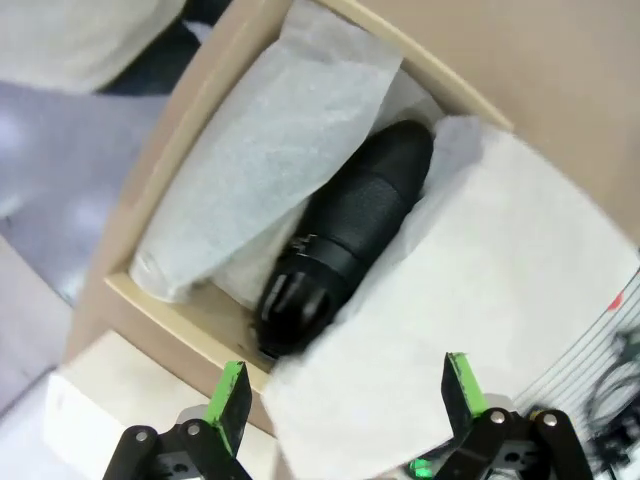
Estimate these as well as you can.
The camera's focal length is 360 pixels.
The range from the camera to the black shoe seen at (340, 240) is 275 millimetres.
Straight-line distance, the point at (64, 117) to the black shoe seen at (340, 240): 1746 millimetres.
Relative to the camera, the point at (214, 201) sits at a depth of 287 millimetres.
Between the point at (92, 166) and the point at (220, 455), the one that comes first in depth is the point at (220, 455).
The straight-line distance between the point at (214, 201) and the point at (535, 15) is 370 millimetres.
